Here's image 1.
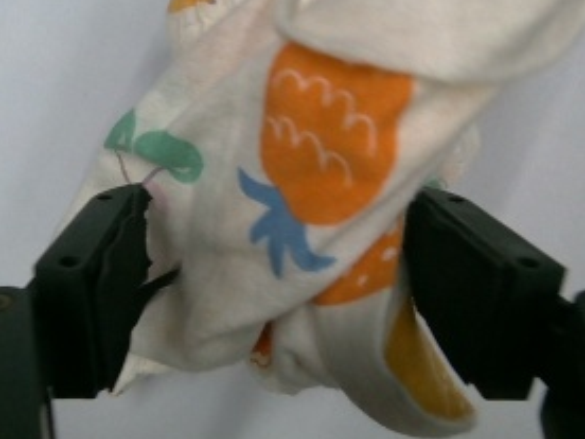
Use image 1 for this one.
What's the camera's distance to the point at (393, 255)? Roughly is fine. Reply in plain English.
86 millimetres from the camera.
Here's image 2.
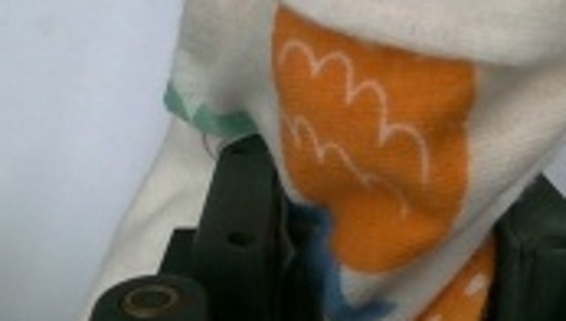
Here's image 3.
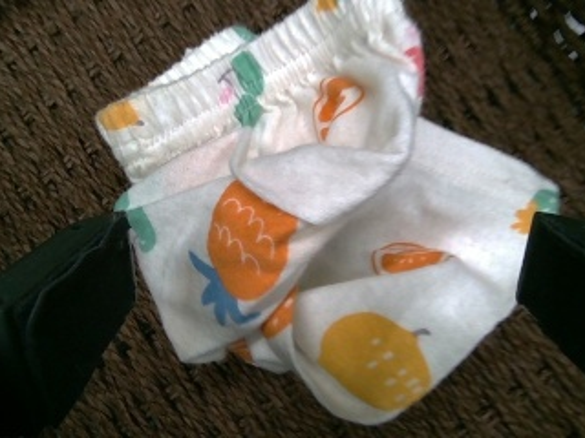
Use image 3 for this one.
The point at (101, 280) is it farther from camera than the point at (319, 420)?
no
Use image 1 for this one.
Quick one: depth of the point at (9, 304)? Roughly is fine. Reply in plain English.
That's 64 millimetres.
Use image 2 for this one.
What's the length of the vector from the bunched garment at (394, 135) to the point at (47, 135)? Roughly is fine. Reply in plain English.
About 235 millimetres apart.
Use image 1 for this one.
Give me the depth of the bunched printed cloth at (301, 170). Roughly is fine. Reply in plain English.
I'd say 80 millimetres.
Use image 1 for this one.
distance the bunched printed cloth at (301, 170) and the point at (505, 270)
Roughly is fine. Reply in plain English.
roughly 35 millimetres
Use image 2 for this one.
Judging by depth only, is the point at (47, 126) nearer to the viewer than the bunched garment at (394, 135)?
no
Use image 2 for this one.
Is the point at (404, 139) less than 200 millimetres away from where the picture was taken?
yes
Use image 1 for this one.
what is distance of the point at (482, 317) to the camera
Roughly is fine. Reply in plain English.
The point at (482, 317) sits about 77 millimetres away.
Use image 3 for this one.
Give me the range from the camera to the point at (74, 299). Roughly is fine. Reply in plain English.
Somewhere near 70 millimetres.
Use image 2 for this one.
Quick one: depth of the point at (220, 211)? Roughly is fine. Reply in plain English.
Estimated at 89 millimetres.
